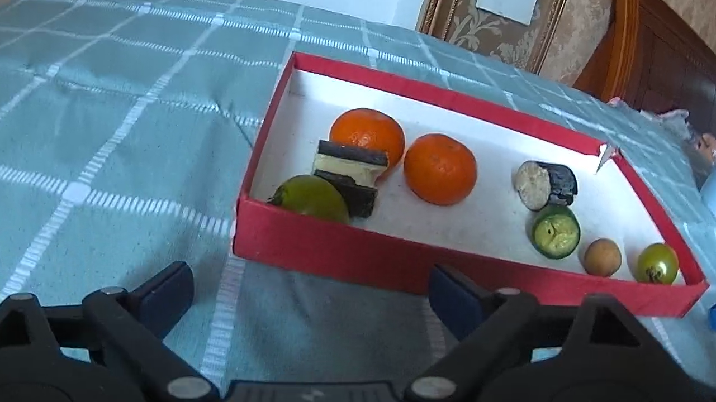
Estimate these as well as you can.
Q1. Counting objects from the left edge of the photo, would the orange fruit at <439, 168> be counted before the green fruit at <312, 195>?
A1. no

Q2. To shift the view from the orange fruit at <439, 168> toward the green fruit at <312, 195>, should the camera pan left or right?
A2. left

